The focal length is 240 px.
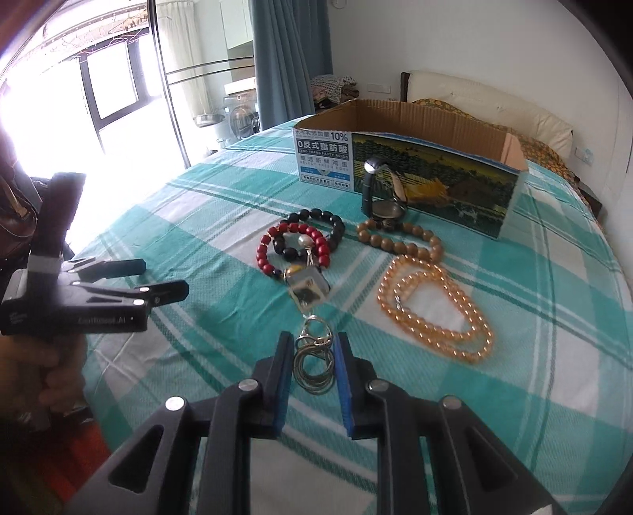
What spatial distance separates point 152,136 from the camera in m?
2.196

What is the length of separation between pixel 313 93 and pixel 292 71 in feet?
1.345

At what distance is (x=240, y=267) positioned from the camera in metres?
0.219

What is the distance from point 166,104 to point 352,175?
1.640 metres

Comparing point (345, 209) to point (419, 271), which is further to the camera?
point (345, 209)

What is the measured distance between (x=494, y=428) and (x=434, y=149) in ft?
0.787

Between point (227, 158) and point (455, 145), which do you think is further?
point (227, 158)

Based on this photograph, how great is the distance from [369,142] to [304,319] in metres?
0.197

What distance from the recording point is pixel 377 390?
0.073m

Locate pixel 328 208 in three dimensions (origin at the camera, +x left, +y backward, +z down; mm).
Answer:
(-19, -273, -75)

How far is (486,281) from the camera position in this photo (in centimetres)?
17.8

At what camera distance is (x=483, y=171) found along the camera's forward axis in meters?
0.176

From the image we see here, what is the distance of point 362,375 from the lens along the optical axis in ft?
0.278

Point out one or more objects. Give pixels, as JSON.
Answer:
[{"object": "red bead bracelet", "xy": [295, 248]}, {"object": "black bead bracelet", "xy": [328, 224]}, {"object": "golden-amber necklace", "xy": [443, 313]}]

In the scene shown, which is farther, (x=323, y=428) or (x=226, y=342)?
(x=226, y=342)

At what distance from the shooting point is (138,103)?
5.932ft

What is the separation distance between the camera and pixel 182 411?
0.191ft

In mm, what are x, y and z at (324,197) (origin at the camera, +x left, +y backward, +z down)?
(-15, -293, -95)
